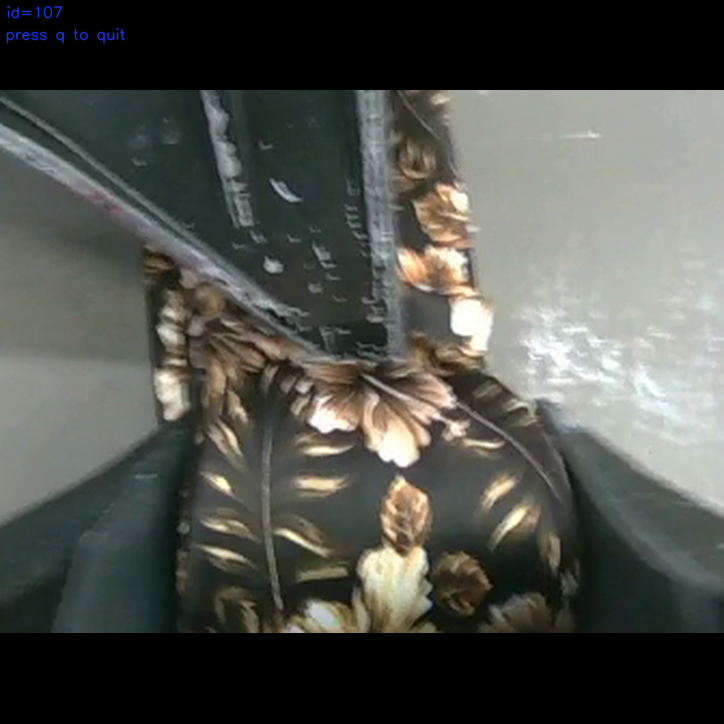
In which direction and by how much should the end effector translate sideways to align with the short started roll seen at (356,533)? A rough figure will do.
2 millimetres left.
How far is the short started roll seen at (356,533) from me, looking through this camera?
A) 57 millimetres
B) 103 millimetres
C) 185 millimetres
B
